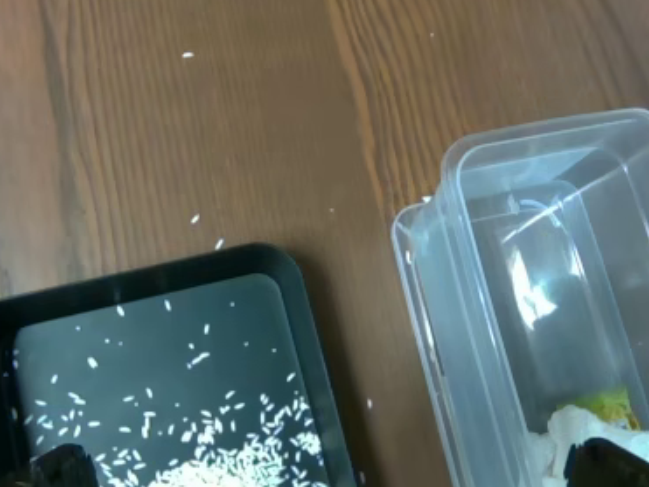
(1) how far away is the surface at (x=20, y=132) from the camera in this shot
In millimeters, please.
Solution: Maybe 353 mm.
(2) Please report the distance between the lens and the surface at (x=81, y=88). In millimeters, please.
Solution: Somewhere near 366 mm.
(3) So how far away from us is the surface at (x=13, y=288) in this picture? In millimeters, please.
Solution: Estimated at 331 mm.
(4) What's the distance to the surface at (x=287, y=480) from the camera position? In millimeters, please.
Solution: Roughly 327 mm from the viewpoint.
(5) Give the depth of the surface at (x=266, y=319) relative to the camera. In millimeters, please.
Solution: It's 348 mm away.
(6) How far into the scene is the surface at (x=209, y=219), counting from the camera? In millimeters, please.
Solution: The surface at (x=209, y=219) sits about 358 mm away.
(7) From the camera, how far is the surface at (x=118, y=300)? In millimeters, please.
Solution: Depth: 331 mm.
